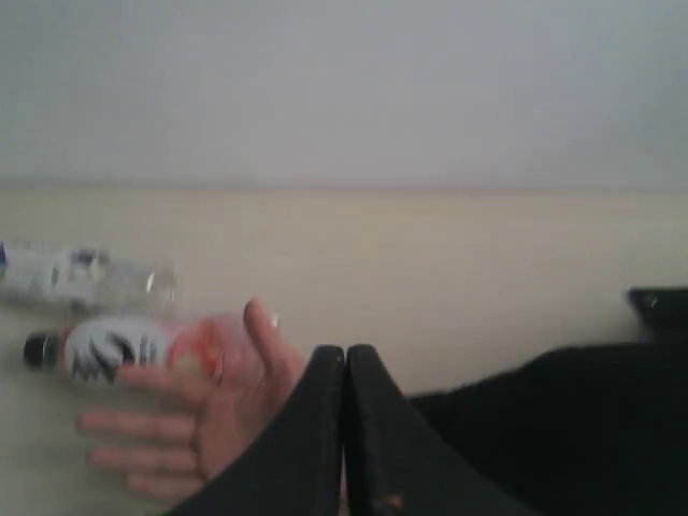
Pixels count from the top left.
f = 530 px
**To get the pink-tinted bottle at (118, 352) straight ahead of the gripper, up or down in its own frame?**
Down.

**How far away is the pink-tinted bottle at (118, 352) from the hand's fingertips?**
35.4 centimeters.

